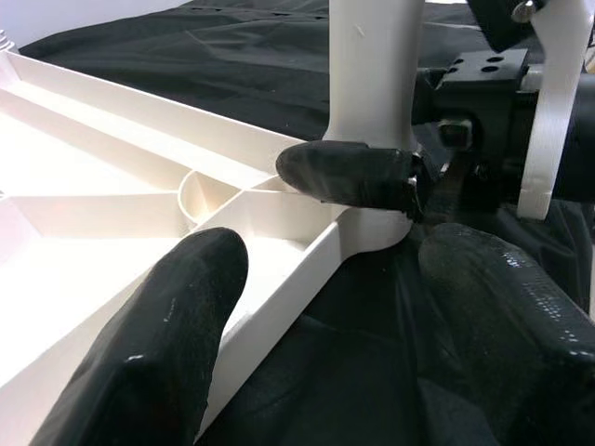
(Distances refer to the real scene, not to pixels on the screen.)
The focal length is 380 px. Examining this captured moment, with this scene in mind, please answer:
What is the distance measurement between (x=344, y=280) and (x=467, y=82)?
0.317 feet

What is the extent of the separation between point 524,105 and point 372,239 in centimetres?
8.2

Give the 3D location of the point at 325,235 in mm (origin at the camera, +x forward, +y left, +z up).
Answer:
(152, -11, -5)

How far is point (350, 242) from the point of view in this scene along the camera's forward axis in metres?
0.18

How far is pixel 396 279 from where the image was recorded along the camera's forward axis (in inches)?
6.85

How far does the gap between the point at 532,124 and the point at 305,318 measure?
0.11m

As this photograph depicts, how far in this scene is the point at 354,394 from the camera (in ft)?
0.45

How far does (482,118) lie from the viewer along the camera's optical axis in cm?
13.7

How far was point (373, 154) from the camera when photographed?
136 millimetres

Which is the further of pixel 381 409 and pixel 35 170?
pixel 35 170

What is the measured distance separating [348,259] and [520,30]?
0.11 m

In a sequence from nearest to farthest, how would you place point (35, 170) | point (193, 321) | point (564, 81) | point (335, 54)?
point (193, 321), point (564, 81), point (335, 54), point (35, 170)

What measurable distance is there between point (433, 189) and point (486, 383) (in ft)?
0.27

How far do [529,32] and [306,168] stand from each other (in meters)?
0.09

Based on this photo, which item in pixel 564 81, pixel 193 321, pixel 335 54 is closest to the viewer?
pixel 193 321

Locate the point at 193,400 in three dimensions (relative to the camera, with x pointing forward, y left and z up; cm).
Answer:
(6.5, 1.8, -3.1)

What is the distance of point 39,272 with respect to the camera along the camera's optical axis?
0.17 meters

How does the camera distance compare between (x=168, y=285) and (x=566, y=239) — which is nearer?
(x=168, y=285)

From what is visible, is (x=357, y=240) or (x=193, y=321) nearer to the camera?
(x=193, y=321)

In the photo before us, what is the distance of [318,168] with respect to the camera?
146mm

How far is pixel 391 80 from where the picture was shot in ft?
0.48

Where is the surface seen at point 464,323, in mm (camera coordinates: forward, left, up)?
(76, -33, -20)

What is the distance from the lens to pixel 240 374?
132 millimetres
